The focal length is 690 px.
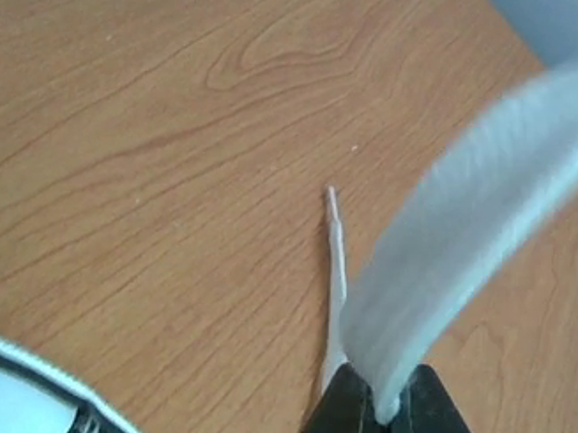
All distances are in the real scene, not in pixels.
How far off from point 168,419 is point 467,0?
40.3 cm

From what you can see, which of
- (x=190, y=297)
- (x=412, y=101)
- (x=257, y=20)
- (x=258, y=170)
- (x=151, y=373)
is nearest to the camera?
(x=151, y=373)

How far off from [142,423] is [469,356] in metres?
0.163

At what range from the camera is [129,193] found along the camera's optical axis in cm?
26.0

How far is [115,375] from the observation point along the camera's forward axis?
227mm

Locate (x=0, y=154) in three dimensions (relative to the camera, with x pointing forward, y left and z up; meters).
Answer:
(0.239, 0.093, 0.021)

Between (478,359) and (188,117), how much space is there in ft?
0.572

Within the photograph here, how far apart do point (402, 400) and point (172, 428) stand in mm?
157

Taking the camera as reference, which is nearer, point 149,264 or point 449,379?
point 149,264

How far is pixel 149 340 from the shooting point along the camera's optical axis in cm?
23.8

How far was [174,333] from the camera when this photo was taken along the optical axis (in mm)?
244

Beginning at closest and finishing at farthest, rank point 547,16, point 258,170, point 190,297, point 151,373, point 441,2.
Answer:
point 151,373 → point 190,297 → point 258,170 → point 441,2 → point 547,16

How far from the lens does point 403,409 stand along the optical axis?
83 mm

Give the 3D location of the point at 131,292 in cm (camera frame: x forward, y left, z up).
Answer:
(24.3, 5.2, -2.5)

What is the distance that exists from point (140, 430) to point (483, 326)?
18.4 centimetres

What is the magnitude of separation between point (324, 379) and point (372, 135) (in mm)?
141

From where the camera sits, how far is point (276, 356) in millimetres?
263

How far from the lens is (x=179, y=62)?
0.996ft

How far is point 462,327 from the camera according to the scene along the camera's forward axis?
33.1 cm

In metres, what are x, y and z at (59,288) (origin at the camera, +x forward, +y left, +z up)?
(0.229, 0.071, -0.022)

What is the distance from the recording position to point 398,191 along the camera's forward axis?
35.1 centimetres

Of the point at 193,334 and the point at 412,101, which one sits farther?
the point at 412,101
